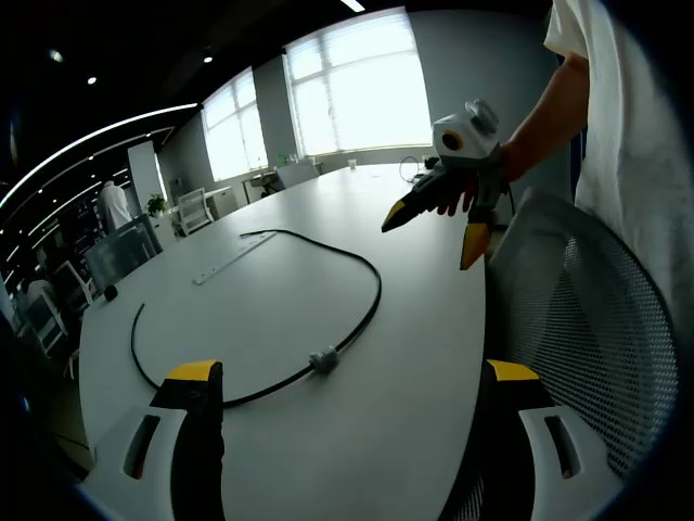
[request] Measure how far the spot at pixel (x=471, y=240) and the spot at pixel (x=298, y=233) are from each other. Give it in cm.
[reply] 50.4
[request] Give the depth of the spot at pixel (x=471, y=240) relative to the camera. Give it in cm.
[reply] 23.9
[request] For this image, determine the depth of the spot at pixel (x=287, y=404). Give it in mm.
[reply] 203
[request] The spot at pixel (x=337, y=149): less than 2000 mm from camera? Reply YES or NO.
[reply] NO
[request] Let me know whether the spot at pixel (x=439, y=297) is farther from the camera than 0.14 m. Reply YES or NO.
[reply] YES
